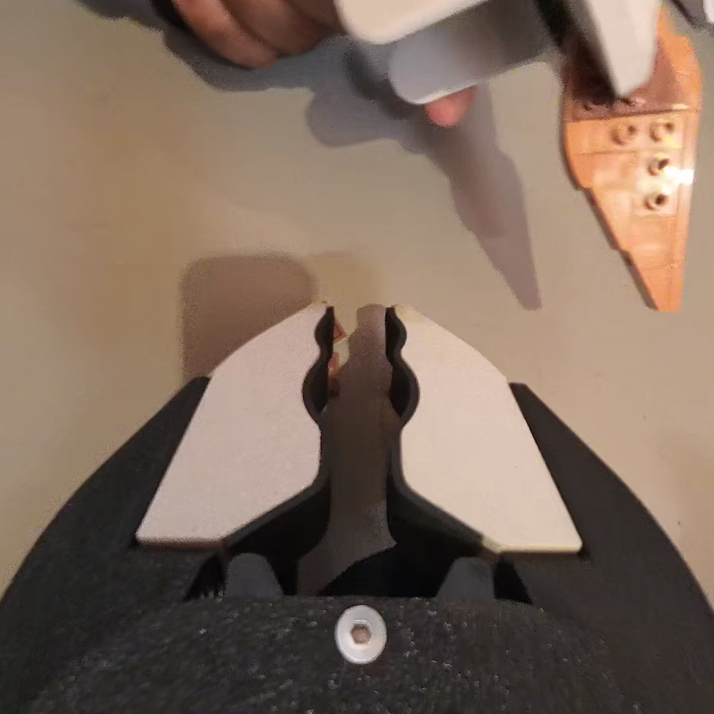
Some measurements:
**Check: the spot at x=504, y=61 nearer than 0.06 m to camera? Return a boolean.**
False

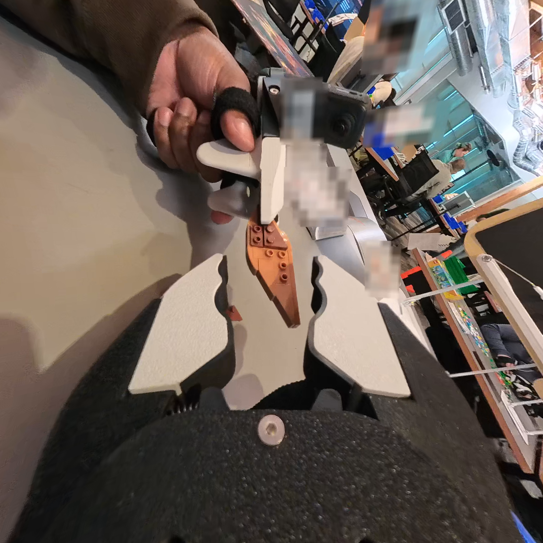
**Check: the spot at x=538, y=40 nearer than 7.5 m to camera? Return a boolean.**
True

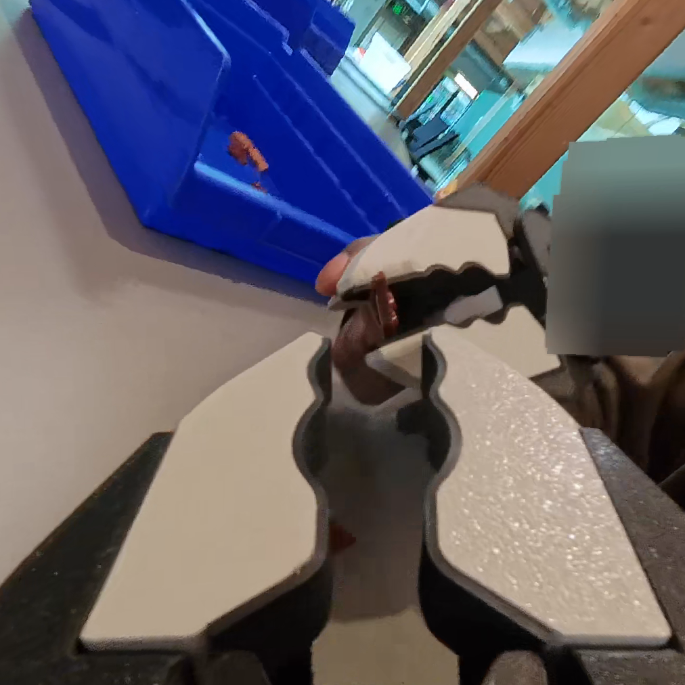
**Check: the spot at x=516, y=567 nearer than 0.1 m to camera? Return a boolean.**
True

